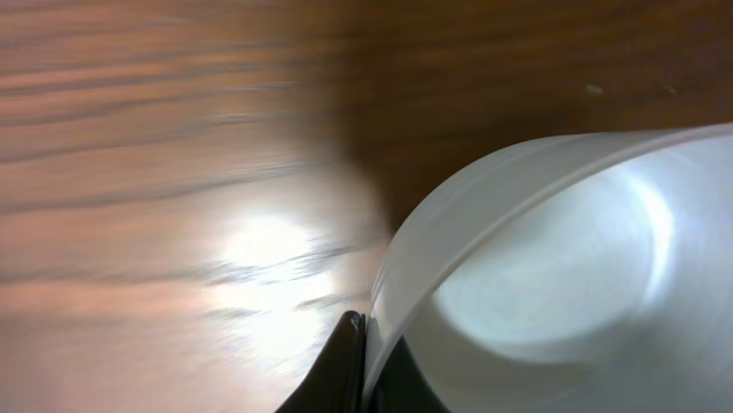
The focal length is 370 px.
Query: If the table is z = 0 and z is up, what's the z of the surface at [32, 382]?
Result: It's 0 millimetres up.
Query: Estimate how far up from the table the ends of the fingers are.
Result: I'd estimate 39 millimetres.
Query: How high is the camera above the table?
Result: The camera is at 114 millimetres.
